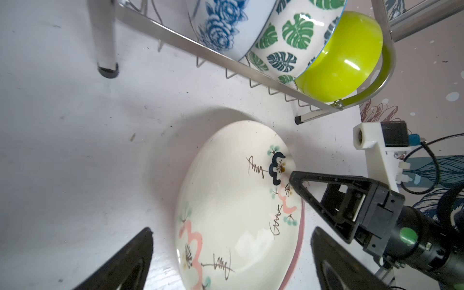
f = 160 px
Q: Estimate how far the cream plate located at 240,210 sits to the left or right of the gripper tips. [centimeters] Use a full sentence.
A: For the fingers to line up with the cream plate located at 240,210, the hand should shift 1.4 centimeters to the right.
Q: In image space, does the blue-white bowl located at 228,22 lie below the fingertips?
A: No.
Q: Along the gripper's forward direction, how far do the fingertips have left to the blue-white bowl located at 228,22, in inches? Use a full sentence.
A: Looking down the gripper's axis, the fingertips are behind the blue-white bowl located at 228,22 by 2.9 inches.
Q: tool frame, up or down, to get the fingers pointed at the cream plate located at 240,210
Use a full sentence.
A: To aim directly at the cream plate located at 240,210, the end effector must shift, in its own frame, down.
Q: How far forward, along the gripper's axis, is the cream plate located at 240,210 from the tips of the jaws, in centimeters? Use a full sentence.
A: Along the tool axis, the cream plate located at 240,210 sits beyond the tool tip by 8.3 centimeters.
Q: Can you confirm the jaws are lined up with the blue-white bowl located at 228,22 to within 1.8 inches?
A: No
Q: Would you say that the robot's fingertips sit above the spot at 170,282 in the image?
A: Yes.
